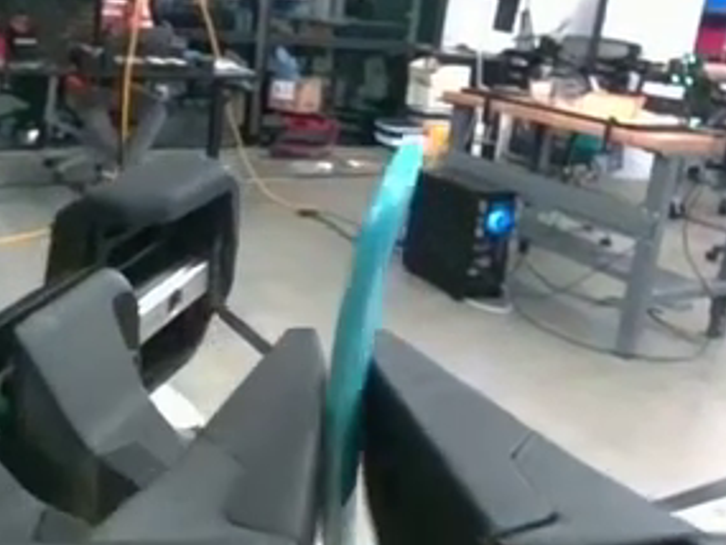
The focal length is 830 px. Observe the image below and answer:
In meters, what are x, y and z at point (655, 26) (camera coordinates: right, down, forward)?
(1.594, -1.352, 4.649)

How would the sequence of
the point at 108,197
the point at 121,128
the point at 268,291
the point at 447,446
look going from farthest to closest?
the point at 121,128
the point at 268,291
the point at 108,197
the point at 447,446

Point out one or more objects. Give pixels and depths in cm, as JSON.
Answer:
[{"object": "teal-handled spoon", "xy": [363, 289], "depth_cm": 9.0}]

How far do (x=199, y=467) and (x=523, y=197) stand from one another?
3554 millimetres

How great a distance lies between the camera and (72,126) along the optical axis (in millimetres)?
4597

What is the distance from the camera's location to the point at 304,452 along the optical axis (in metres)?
0.072

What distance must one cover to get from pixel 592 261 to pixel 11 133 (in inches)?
123.86

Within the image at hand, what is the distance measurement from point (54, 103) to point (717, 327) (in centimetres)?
352.7

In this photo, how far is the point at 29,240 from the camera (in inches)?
143.74

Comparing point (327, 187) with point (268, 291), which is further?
point (327, 187)

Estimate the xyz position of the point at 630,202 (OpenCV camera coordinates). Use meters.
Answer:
(1.016, -0.274, 3.286)

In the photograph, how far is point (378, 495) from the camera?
0.098 meters

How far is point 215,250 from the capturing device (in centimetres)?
20.0

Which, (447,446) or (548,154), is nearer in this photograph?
(447,446)

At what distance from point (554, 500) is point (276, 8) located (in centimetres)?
566.2

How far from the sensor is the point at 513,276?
12.932 feet

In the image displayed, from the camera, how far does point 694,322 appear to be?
12.136 feet

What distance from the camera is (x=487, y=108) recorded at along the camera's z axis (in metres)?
3.683
